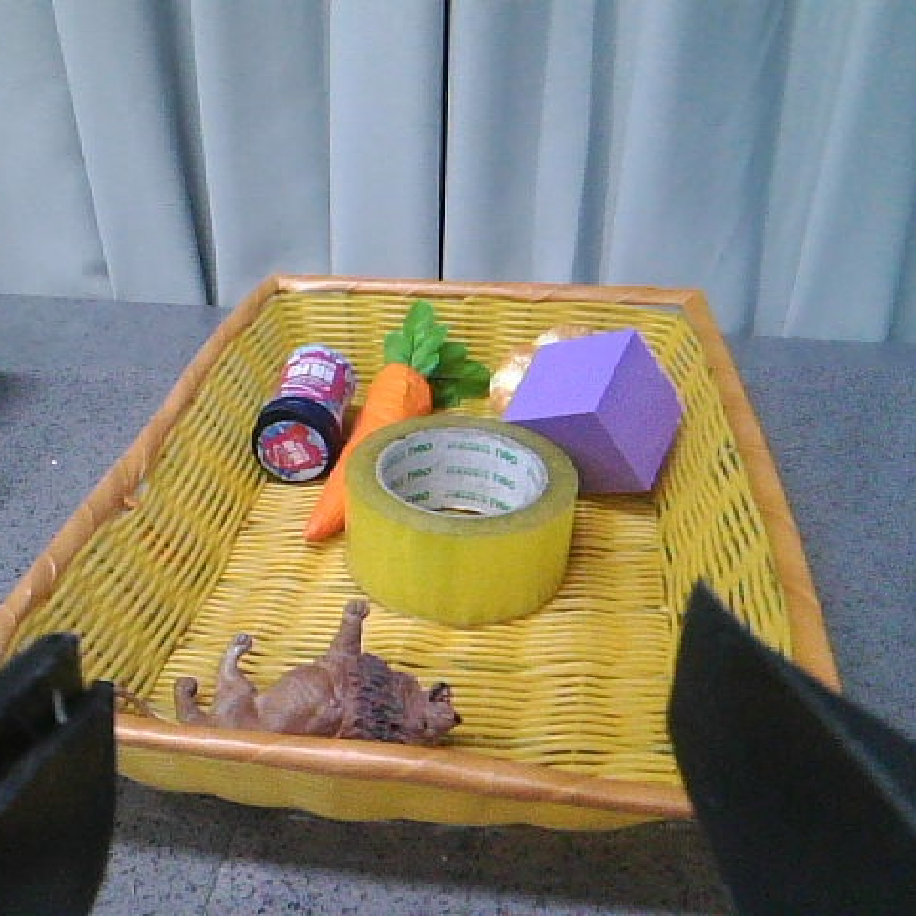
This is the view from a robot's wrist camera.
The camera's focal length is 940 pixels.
Splitting the image down the middle, would the right piece hold more or less of the yellow basket at (184,554) than the left piece?
Answer: less
Relative to the yellow basket at (184,554), is the camera's pointing error a leftward one?
Answer: no
If the gripper moved a little to the left in this view, would it get closer to the purple block at (594,392)?
Answer: no
